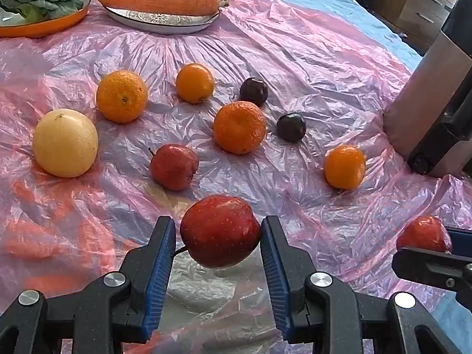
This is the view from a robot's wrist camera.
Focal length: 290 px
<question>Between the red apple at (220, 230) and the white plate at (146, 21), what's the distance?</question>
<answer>35.1cm</answer>
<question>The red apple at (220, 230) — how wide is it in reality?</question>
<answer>2.9cm</answer>
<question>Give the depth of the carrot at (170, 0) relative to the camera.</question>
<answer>38.2cm</answer>
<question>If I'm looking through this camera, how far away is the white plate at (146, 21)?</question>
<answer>37.0cm</answer>
